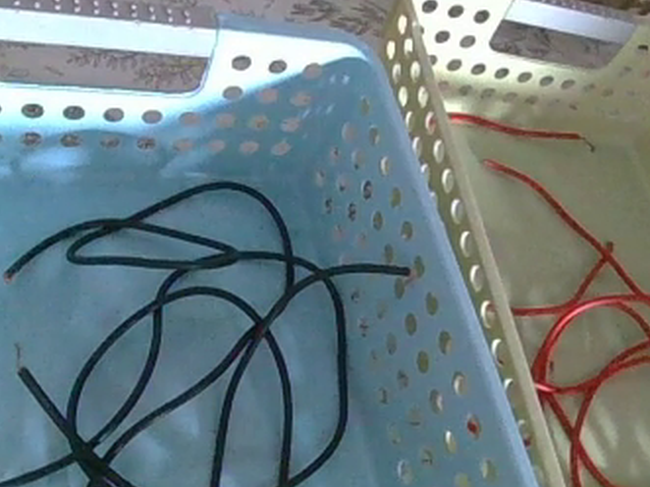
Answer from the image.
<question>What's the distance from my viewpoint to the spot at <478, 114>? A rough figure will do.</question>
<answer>17 in.</answer>
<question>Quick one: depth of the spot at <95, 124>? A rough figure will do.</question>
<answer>12 in.</answer>
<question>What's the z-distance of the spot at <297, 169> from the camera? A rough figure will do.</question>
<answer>14 in.</answer>
